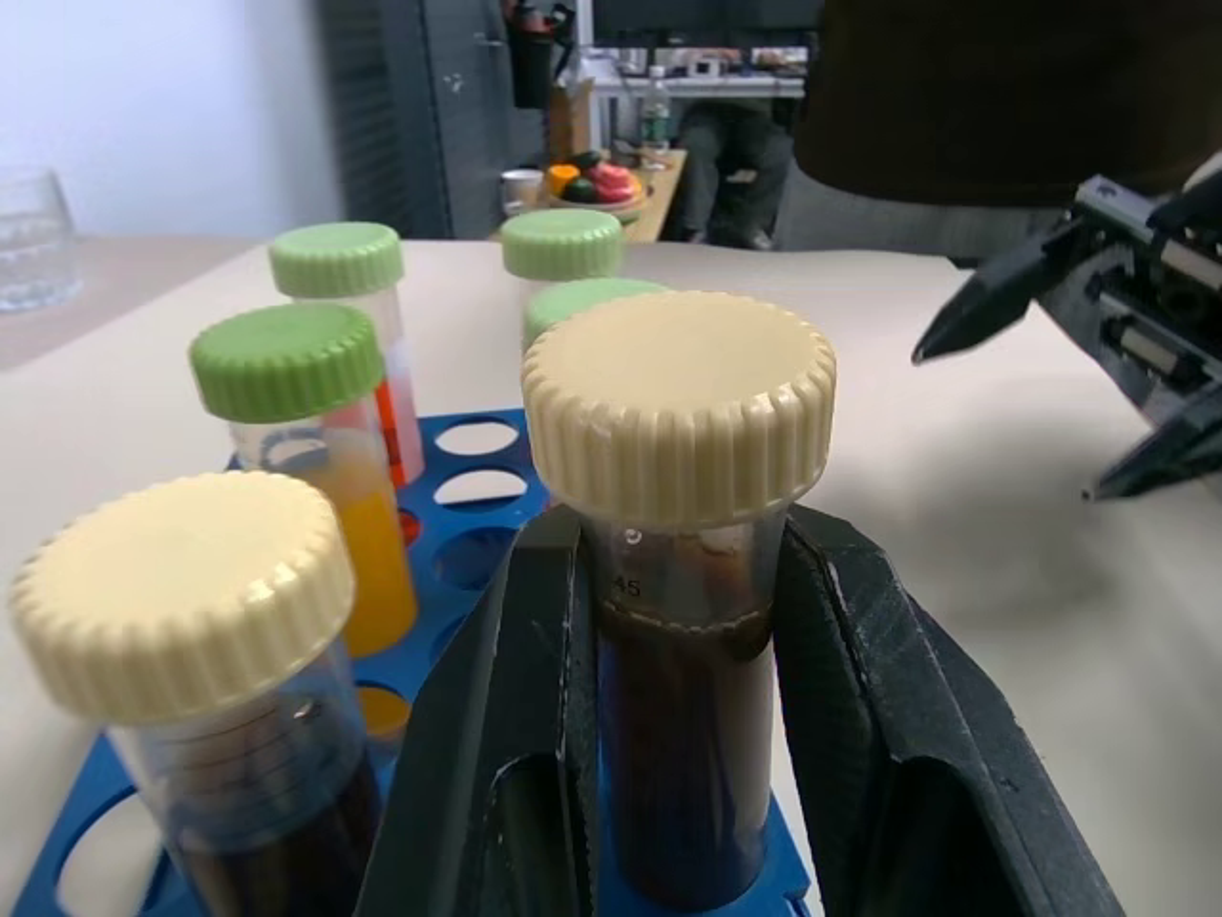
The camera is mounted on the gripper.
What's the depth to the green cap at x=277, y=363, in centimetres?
13.5

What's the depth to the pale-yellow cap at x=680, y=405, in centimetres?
6.8

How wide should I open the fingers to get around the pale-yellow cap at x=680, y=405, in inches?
1.2

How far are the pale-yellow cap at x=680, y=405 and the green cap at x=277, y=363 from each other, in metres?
0.095

